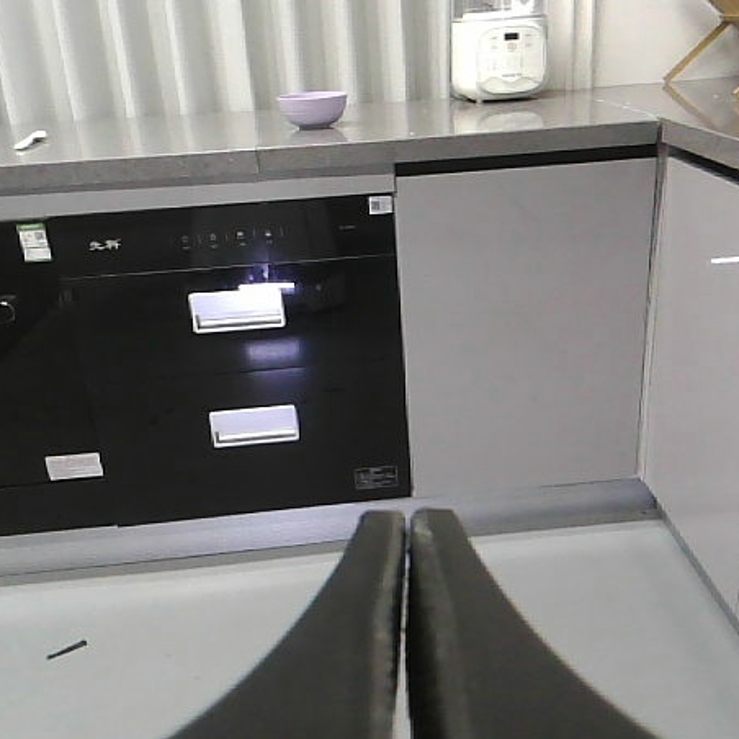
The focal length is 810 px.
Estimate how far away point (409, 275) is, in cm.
143.3
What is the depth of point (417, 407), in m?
1.546
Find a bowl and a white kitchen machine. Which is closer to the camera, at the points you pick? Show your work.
Bowl: pixel (309, 110), depth ≈ 148.0 cm
White kitchen machine: pixel (499, 36), depth ≈ 167.6 cm
Compare the depths: 148.0 < 167.6
Closer to the camera: bowl
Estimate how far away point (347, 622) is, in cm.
8.0
